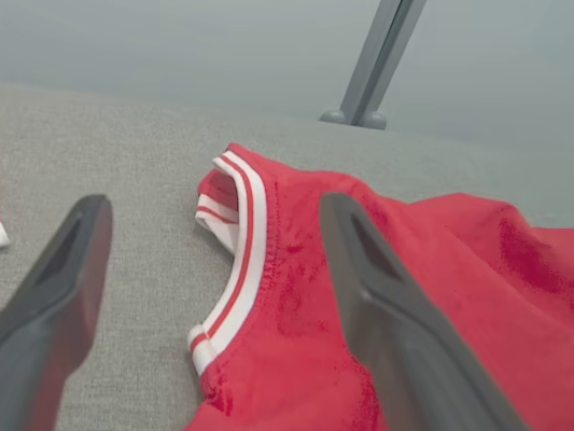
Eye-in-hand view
depth reading for the spot at pixel (226, 127) (cm): 42.7
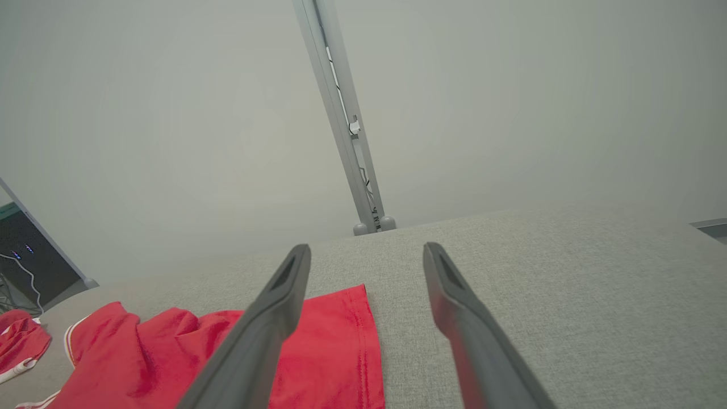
depth reading for the spot at pixel (380, 185) (cm): 68.8
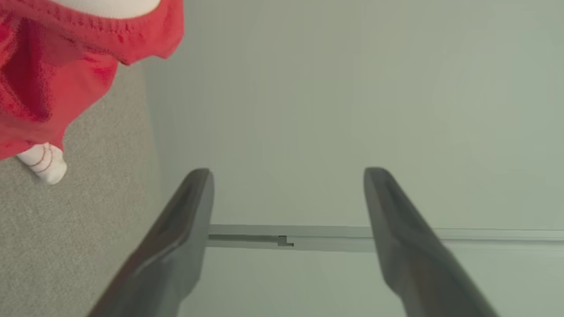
depth reading for the spot at pixel (256, 314) (cm): 93.5
